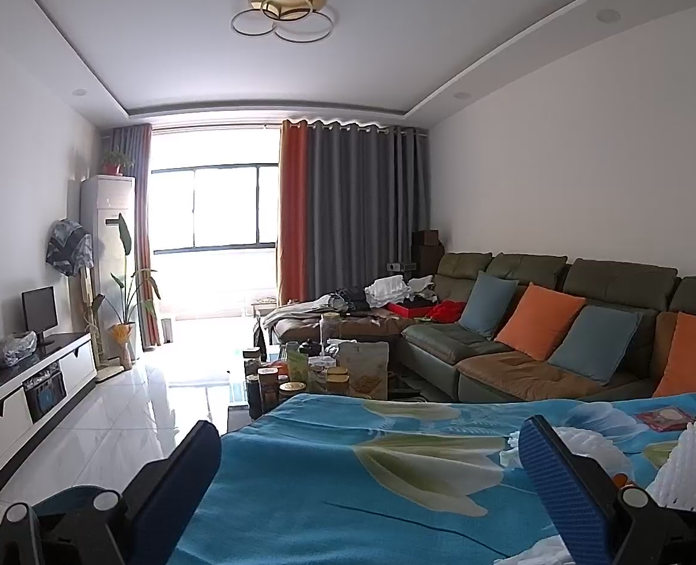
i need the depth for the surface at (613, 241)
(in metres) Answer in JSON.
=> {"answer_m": 1.700}
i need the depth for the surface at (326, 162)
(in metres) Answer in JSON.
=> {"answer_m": 3.693}
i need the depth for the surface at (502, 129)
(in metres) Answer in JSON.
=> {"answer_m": 2.688}
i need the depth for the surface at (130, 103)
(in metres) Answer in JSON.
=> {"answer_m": 2.723}
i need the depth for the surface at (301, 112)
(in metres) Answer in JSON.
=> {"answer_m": 3.433}
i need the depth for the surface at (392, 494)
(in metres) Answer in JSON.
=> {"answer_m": 0.267}
